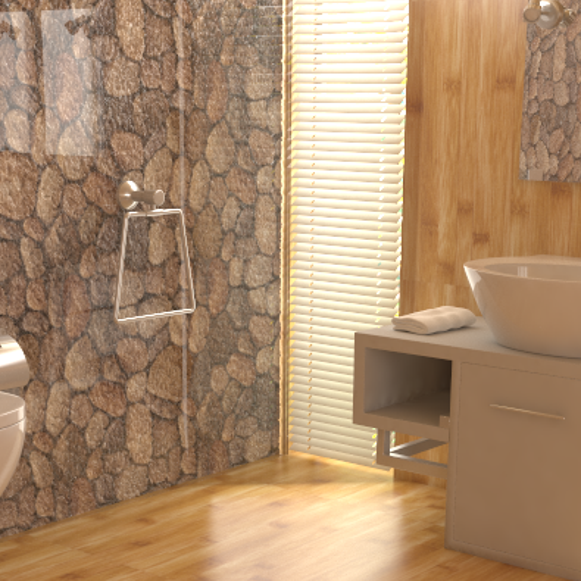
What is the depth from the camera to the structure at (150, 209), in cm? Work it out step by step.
Edge pixels: (128, 179), (123, 323)
Physical size parallel to the image plane ≈ 41.7 cm
Apparent size = √((128 − 123)² + (323 − 179)²) = 144 px
Focal length ≈ 1300 px
Depth = focal length × physical size / apparent size = 1300 × 41.7 / 144 = 376.5 cm
